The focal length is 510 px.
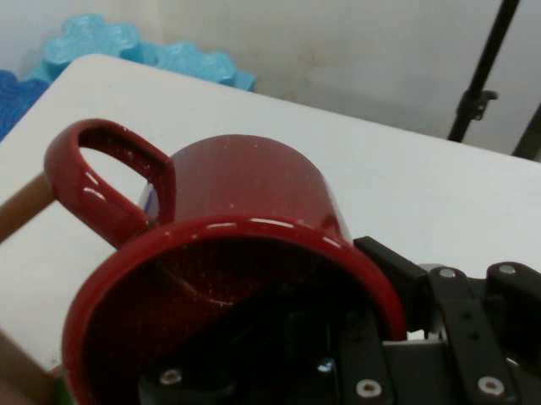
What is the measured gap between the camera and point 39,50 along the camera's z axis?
0.77 metres

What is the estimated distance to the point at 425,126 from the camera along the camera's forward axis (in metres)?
1.12

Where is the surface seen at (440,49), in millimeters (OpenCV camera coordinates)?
(319, -288, 970)

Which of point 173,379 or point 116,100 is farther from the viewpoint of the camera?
point 116,100

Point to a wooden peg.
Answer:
(21, 207)

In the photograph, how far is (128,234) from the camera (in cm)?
14.6

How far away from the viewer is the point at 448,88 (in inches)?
40.55

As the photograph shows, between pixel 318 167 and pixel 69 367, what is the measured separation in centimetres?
43.1

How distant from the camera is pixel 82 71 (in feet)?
2.12

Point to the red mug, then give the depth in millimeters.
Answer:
(253, 194), 136 millimeters

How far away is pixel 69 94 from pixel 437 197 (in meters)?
0.44

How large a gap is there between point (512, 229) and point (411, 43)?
0.59 meters

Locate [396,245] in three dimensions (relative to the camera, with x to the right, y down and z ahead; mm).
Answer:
(117, 42, 481)

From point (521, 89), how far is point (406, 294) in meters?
0.96

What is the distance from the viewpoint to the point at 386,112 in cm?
112.2

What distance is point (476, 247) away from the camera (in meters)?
0.48

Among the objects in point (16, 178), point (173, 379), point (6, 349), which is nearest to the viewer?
point (173, 379)

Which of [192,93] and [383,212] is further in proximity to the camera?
[192,93]

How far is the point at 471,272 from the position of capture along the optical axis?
462 mm
